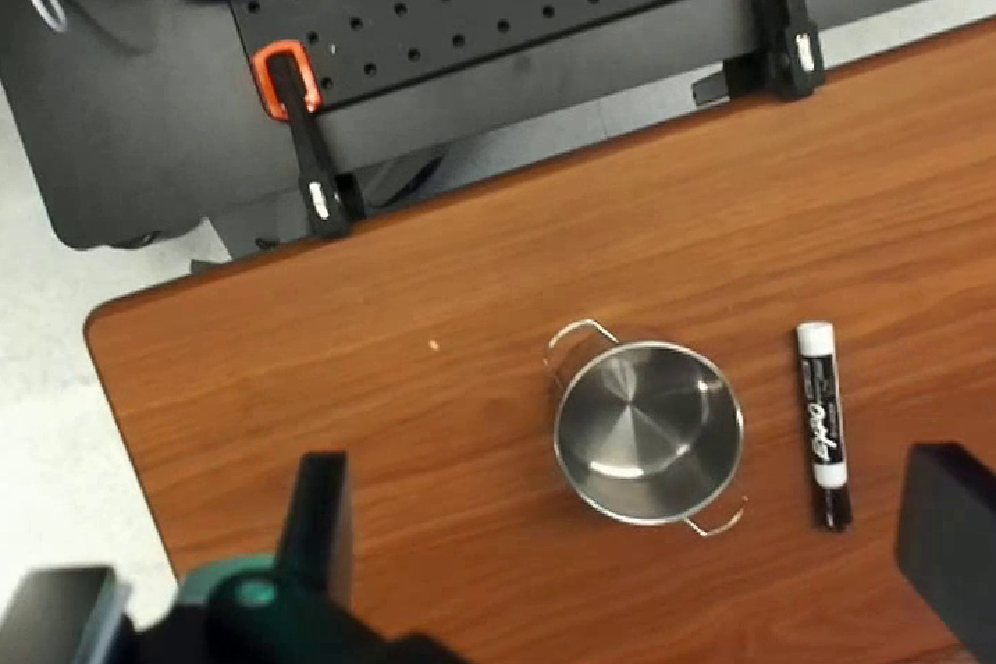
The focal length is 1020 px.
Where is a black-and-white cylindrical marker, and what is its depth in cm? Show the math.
Pixel: (821, 412)
Edge pixels: (813, 322), (834, 530)
Span in pixels = √((834 − 813)² + (530 − 322)²) = 209 px
True span ≈ 12.4 cm
Depth = focal length × true span / span in pixels = 1020 × 12.4 / 209 = 60.5 cm
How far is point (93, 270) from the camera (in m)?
1.470
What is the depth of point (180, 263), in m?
1.453
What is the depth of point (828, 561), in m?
0.609
